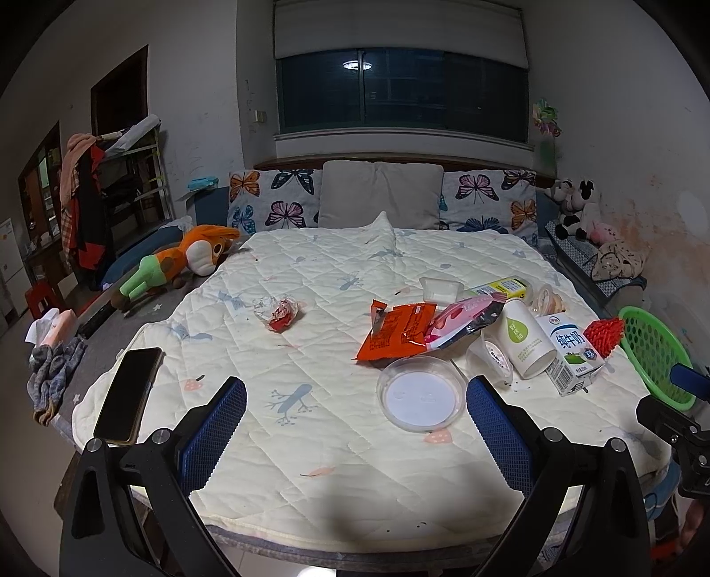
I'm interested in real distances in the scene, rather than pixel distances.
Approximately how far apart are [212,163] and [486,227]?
5.466ft

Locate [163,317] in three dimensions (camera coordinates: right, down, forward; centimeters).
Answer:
(-36.1, 3.0, 42.5)

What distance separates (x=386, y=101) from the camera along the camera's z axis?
1719mm

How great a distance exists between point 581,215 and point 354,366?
1.478 m

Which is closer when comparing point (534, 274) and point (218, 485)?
point (218, 485)

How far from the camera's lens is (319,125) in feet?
6.146

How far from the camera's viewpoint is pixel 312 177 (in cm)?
125.2

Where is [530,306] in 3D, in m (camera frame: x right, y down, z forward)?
(0.278, 0.008, 0.366)

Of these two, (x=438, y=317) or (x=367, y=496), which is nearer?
(x=367, y=496)

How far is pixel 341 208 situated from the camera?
49.33 inches

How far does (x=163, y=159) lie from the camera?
4.602ft

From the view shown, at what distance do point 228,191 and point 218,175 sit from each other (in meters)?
0.229

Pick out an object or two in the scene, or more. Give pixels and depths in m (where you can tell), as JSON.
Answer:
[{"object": "orange packet", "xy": [400, 333], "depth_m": 0.311}, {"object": "paper cup", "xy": [524, 344], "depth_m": 0.263}, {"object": "bed", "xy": [337, 480], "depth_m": 0.204}, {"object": "phone", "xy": [127, 395]}, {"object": "crumpled red wrapper", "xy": [278, 311], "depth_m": 0.359}, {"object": "landmark milk carton", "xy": [573, 355], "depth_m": 0.244}]

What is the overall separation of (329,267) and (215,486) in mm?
428

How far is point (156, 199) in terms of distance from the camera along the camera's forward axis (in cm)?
155.7

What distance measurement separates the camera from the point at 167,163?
1425 millimetres

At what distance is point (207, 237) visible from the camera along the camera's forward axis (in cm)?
52.4

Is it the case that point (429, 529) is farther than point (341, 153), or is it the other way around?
point (341, 153)
